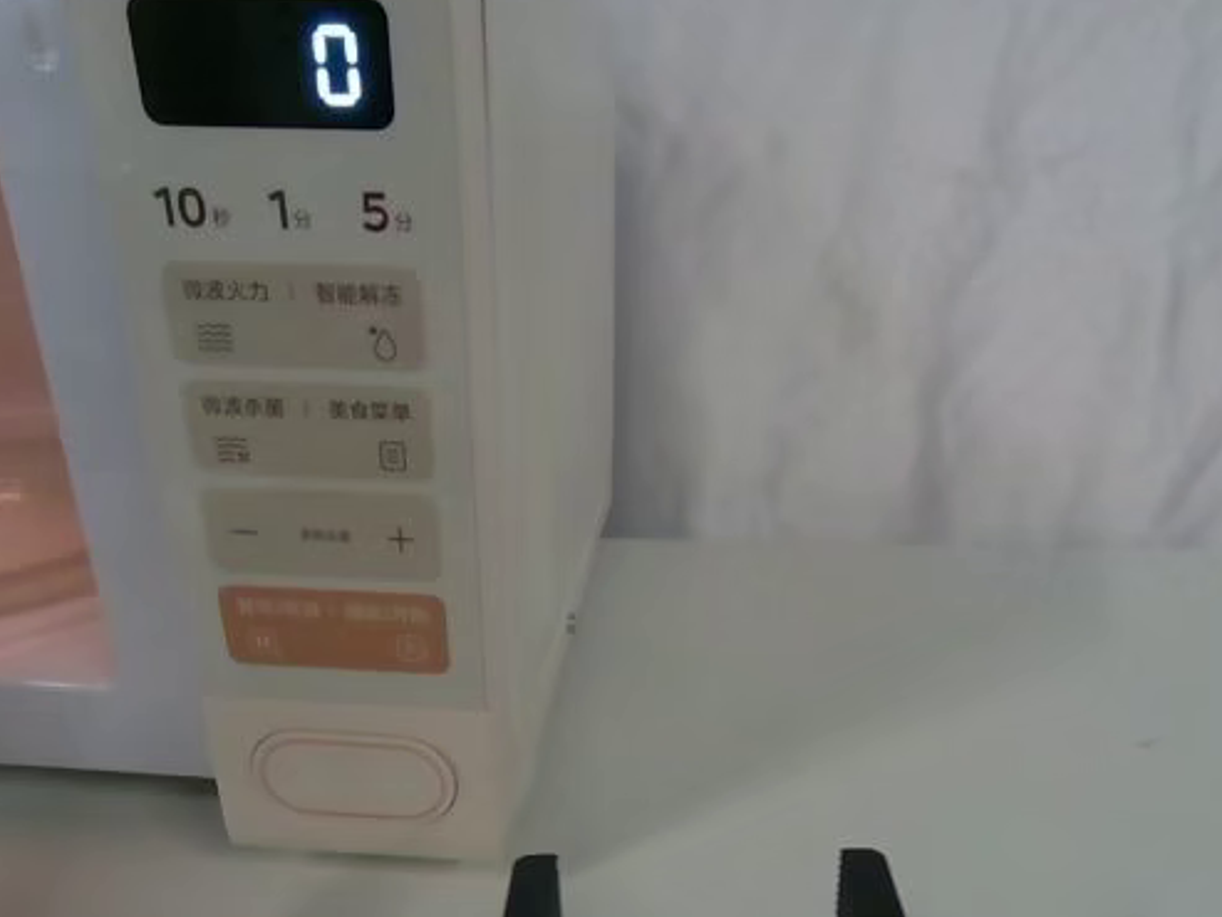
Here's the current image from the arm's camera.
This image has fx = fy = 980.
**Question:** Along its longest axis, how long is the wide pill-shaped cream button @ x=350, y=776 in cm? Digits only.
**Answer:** 5.7

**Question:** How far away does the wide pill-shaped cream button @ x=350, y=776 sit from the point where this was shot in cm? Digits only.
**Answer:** 26.9

